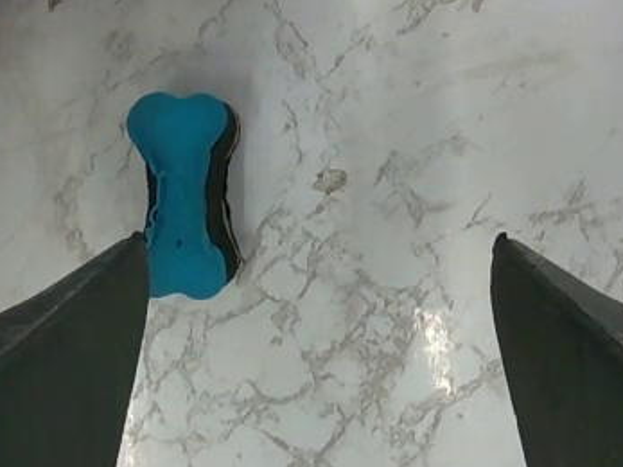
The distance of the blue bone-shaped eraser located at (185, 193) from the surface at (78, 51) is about 7.5 centimetres.
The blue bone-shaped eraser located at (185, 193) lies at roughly 25.0 centimetres from the camera.
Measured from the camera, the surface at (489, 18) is 25.8 centimetres away.
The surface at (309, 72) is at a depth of 26.4 centimetres.
